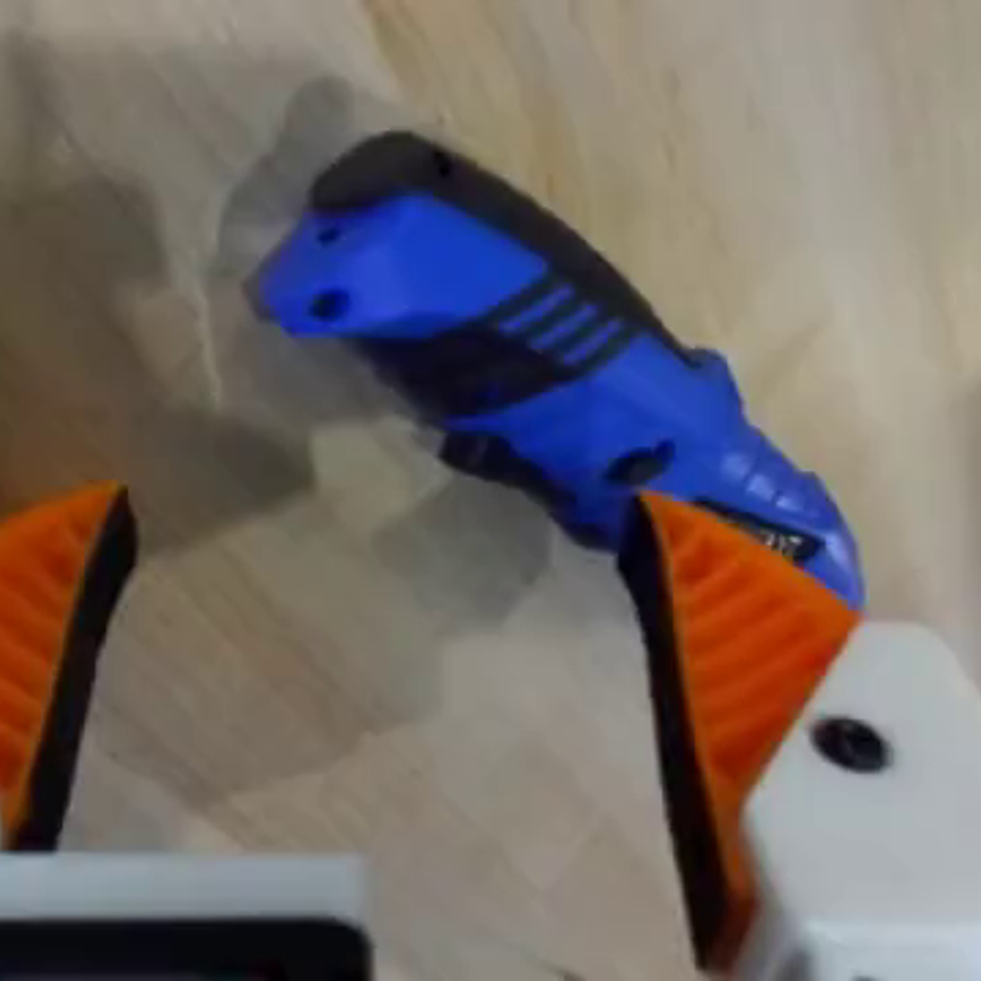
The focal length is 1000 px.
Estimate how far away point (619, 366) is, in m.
0.197
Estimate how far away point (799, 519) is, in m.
0.236
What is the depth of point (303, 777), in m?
0.247
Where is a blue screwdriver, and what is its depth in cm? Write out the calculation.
Position in the image: (568, 410)
Edges: (516, 483), (653, 314)
Size in pixels = sqrt((653 - 516)^2 + (483 - 314)^2) = 218 px
Actual size: about 4.4 cm
Distance = focal length * actual size / size in pixels = 1000 * 4.4 / 218 = 20.2 cm
